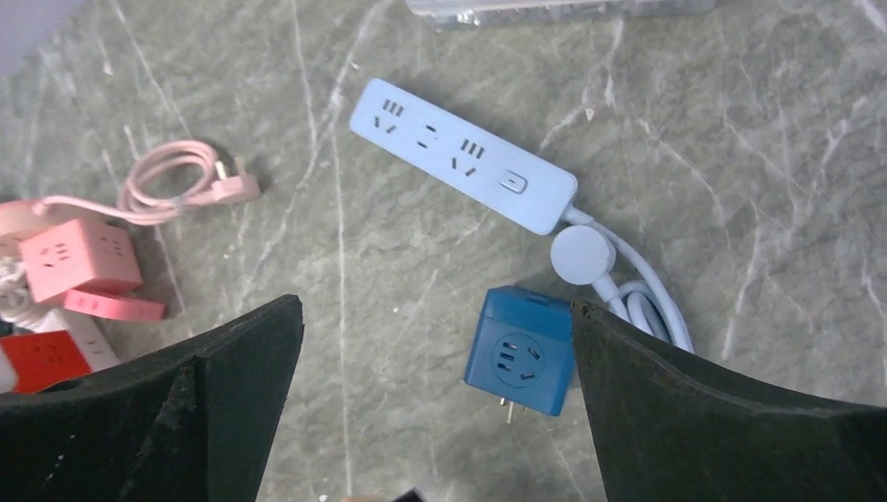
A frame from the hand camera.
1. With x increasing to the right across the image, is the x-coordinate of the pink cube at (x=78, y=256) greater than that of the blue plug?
No.
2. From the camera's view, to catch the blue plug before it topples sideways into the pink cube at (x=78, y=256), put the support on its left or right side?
Left.
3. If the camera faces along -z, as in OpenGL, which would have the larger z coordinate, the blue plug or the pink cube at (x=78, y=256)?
The blue plug.
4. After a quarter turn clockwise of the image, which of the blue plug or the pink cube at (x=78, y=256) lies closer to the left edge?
The blue plug.
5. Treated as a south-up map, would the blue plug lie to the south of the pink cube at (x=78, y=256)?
No.
